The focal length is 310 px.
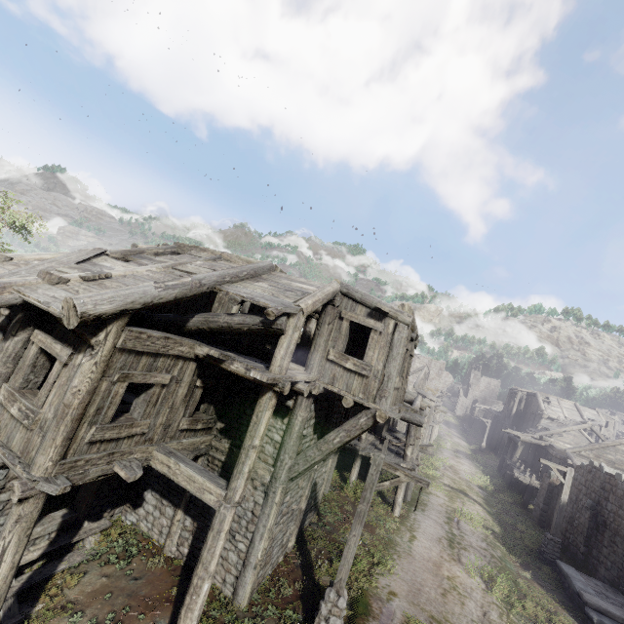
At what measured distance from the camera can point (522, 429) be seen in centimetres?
4641

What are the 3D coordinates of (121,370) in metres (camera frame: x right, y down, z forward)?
(-3.89, 1.18, 6.36)

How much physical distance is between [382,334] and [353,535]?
534cm

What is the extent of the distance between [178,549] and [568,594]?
1622cm

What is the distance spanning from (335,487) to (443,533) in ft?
17.5

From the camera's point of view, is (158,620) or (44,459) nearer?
(44,459)

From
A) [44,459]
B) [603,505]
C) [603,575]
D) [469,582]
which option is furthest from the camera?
[603,505]

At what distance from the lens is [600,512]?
16344mm

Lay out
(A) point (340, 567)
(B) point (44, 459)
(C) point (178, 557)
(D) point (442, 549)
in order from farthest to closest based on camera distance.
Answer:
(D) point (442, 549) → (C) point (178, 557) → (A) point (340, 567) → (B) point (44, 459)

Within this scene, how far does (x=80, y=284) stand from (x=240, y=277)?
12.0ft

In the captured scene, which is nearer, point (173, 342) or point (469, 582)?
point (173, 342)

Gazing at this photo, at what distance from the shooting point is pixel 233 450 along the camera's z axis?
9328 mm

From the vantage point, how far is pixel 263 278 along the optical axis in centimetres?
943

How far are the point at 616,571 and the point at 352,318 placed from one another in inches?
716

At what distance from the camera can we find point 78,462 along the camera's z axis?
19.7 ft

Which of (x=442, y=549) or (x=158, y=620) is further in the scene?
(x=442, y=549)

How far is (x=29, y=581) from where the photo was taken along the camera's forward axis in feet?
24.0

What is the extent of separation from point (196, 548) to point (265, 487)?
2835 millimetres

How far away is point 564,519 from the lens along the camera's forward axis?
761 inches

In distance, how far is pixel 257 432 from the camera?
700 cm

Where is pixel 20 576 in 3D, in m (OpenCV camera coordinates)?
(-6.88, 6.25, 7.37)

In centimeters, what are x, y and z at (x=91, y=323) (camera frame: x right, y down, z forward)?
(-391, 20, 552)

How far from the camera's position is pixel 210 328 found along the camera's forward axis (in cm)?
796
